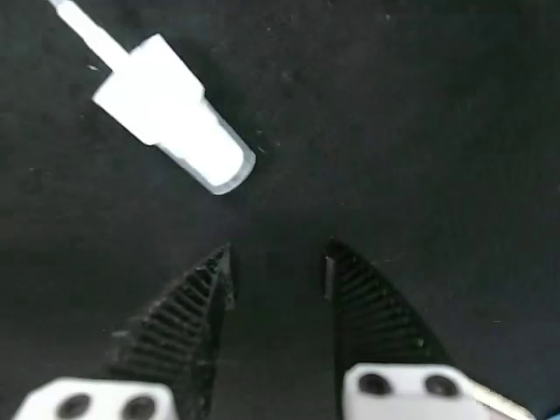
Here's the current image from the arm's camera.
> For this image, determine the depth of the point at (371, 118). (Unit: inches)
5.1 inches, roughly.
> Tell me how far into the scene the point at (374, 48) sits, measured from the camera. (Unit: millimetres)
120 millimetres, roughly.
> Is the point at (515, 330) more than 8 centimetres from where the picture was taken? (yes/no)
Yes
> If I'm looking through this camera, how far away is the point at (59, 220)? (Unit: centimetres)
Approximately 12.9 centimetres.
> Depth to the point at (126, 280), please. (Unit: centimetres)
That's 14.3 centimetres.
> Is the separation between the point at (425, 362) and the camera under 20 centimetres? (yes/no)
Yes
